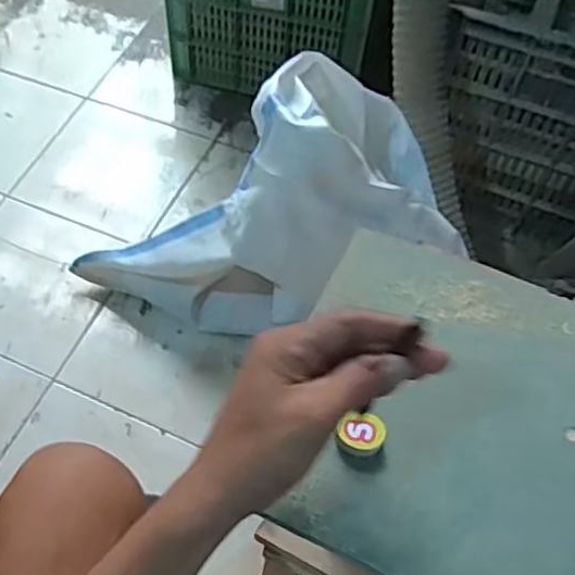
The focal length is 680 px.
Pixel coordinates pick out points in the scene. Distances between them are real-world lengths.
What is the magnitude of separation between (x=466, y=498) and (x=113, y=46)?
134.6cm

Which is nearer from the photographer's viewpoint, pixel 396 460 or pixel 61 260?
pixel 396 460

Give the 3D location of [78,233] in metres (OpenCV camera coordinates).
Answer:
(-0.389, -0.097, 1.236)

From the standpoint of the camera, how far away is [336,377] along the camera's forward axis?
0.343 metres

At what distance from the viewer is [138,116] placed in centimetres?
140.8

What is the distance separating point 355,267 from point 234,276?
1.997ft

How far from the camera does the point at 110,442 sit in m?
1.001

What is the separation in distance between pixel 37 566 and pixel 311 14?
3.587ft

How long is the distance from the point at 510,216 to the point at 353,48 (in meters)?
0.398

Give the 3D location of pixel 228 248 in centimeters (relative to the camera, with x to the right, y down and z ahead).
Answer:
(-8.6, -5.0, 95.0)

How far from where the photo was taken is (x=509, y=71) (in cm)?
105.7

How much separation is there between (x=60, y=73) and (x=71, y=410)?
0.793 meters

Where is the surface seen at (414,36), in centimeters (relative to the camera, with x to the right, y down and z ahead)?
(15.8, -32.2, 98.0)

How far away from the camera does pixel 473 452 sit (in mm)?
439

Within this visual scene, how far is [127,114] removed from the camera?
4.633ft

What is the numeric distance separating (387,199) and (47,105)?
0.883 metres

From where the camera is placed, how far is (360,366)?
0.351m

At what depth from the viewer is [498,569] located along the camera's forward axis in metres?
0.401

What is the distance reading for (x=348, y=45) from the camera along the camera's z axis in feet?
4.177
